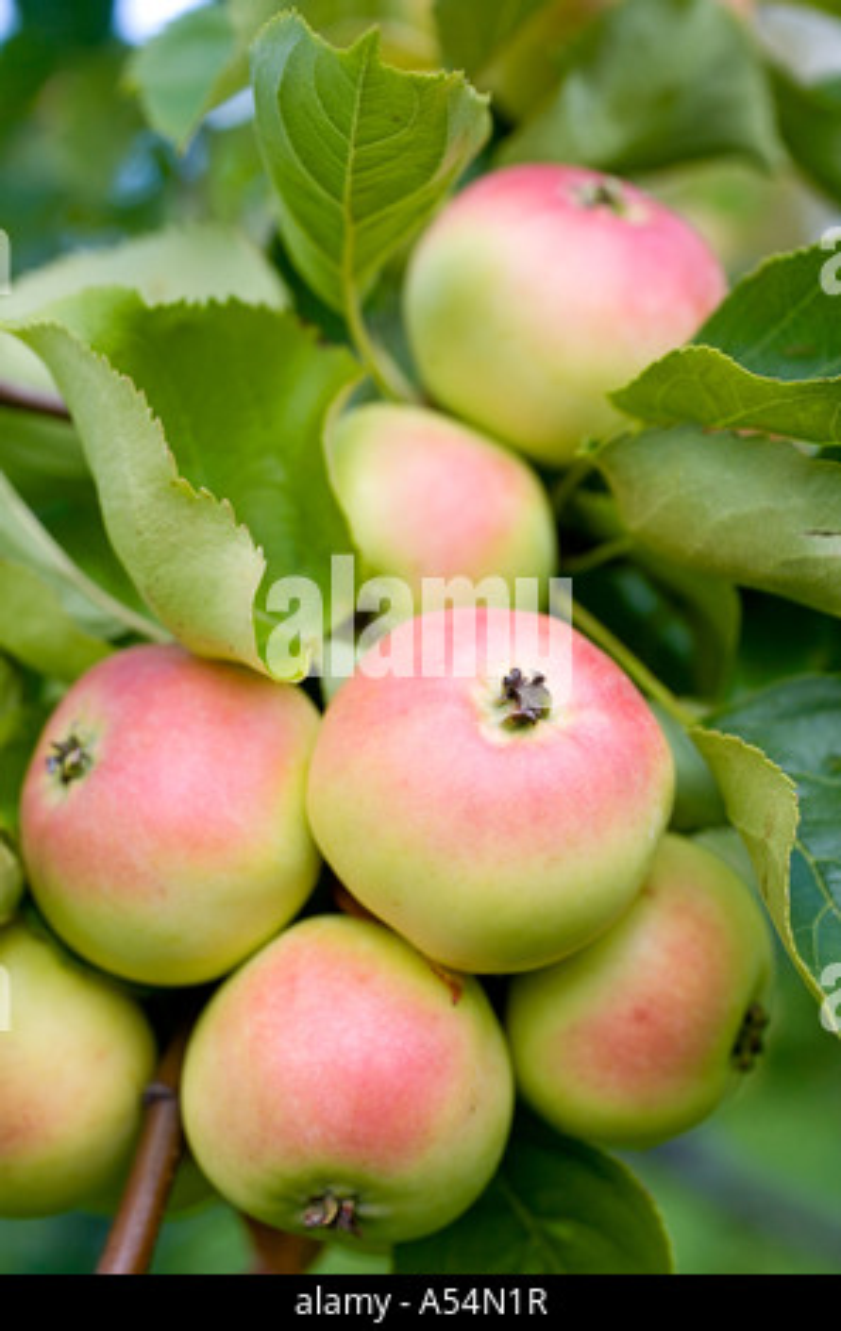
the green leaf seen at <355, 151> width (real): 4.0 cm
width across the apple seen at <491, 788>: 6.2 cm
the green leaf seen at <355, 151> z distance from camera: 44.2 cm
